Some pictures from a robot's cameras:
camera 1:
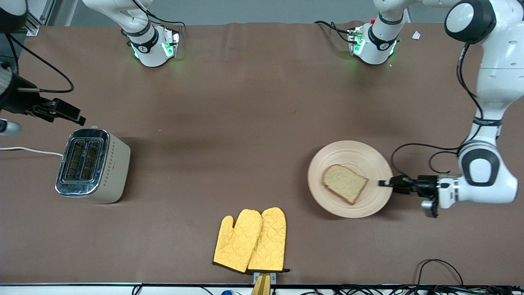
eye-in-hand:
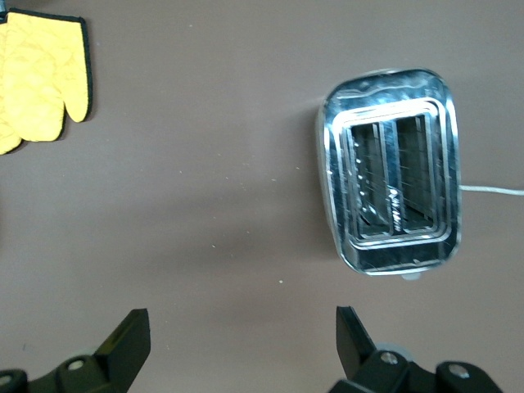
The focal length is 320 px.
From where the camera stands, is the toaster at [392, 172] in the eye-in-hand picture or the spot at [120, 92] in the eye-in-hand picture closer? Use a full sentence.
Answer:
Of the toaster at [392, 172] in the eye-in-hand picture and the spot at [120, 92] in the eye-in-hand picture, the shallower in depth is the toaster at [392, 172] in the eye-in-hand picture.
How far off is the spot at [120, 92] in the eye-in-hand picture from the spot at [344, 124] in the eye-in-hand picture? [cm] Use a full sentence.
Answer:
The real-world distance between the spot at [344, 124] in the eye-in-hand picture and the spot at [120, 92] in the eye-in-hand picture is approximately 43.0 cm.
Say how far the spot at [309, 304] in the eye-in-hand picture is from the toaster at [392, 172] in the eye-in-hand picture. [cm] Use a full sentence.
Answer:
The spot at [309, 304] in the eye-in-hand picture and the toaster at [392, 172] in the eye-in-hand picture are 32.8 cm apart.
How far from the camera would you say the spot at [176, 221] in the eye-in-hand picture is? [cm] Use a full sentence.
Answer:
The range from the camera to the spot at [176, 221] in the eye-in-hand picture is 60.8 cm.
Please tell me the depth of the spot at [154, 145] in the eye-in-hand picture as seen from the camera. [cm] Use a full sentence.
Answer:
Along the camera's viewing axis, the spot at [154, 145] in the eye-in-hand picture is 58.9 cm out.
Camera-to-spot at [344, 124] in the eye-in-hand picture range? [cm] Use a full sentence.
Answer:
The estimated depth of the spot at [344, 124] in the eye-in-hand picture from the camera is 37.5 cm.
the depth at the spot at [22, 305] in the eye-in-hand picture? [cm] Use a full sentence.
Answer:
The spot at [22, 305] in the eye-in-hand picture appears at a camera distance of 68.1 cm.
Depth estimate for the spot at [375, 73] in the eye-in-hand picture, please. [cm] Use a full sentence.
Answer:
The spot at [375, 73] in the eye-in-hand picture lies at roughly 36.6 cm from the camera.
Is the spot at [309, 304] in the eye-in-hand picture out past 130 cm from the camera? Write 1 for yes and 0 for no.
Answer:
0
